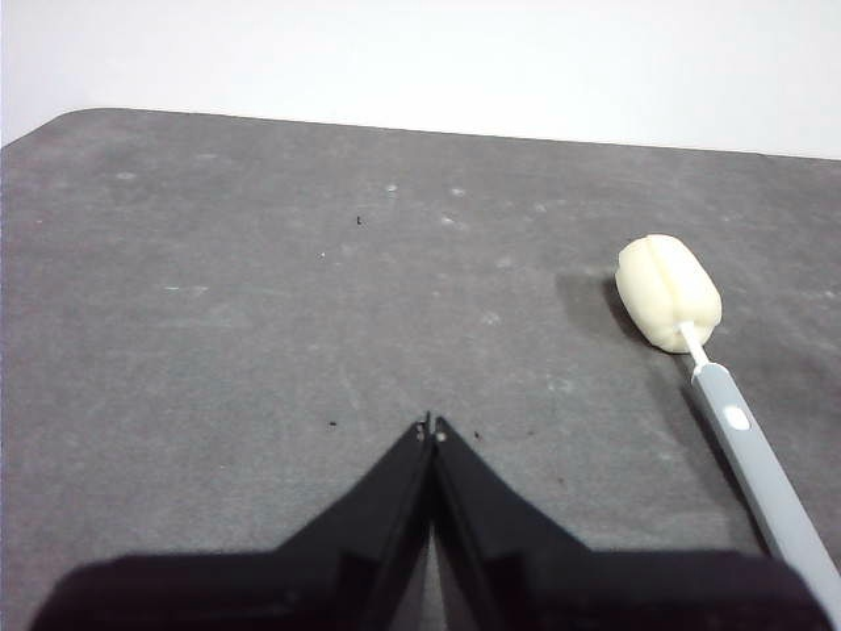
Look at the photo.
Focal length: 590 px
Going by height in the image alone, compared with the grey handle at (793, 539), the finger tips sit higher.
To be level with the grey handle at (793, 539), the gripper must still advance 3.2 in.
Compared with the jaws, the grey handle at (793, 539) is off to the right.
